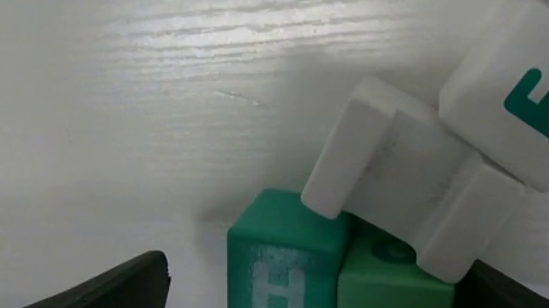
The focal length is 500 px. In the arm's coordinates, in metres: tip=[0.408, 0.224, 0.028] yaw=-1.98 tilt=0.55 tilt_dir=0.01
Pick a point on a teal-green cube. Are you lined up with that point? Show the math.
Teal-green cube: pixel (285, 249)
Spot straight below the gripper: (307, 265)
Offset right in the picture ≈ 0.001 m
Offset up in the picture ≈ 0.016 m
Picture right, in the arm's axes = (cos(yaw), sin(yaw)) = (cos(-1.98), sin(-1.98)) = (-0.398, -0.917)
Picture up, in the arm's axes = (-sin(yaw), cos(yaw)) = (0.917, -0.398)
Move = offset right × picture right + offset up × picture up = 0.001 × (-0.398, -0.917) + 0.016 × (0.917, -0.398) = (0.014, -0.007) m
New position = tip + move = (0.408, 0.224) + (0.014, -0.007) = (0.422, 0.217) m
Length of the move = √(0.014² + (-0.007)²) = 0.016 m
Lined up (within 0.02 m)? 0.016 < 0.02, so yes
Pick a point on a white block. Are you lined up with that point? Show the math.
White block: pixel (535, 91)
Spot straight below the gripper: (307, 265)
Offset right in the picture ≈ 0.054 m
Offset up in the picture ≈ 0.057 m
Picture right, in the arm's axes = (cos(yaw), sin(yaw)) = (cos(-1.98), sin(-1.98)) = (-0.398, -0.917)
Picture up, in the arm's axes = (-sin(yaw), cos(yaw)) = (0.917, -0.398)
Move = offset right × picture right + offset up × picture up = 0.054 × (-0.398, -0.917) + 0.057 × (0.917, -0.398) = (0.031, -0.072) m
New position = tip + move = (0.408, 0.224) + (0.031, -0.072) = (0.439, 0.152) m
Length of the move = √(0.031² + (-0.072)²) = 0.078 m
Lined up (within 0.02 m)? 0.078 ≥ 0.02, so no
